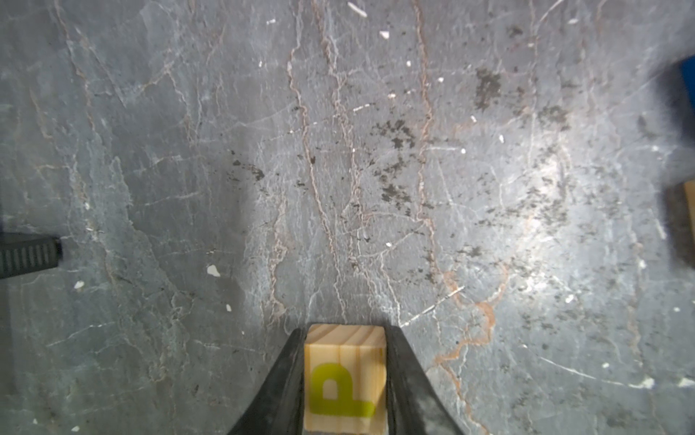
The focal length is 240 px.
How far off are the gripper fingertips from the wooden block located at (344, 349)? 1.4cm.
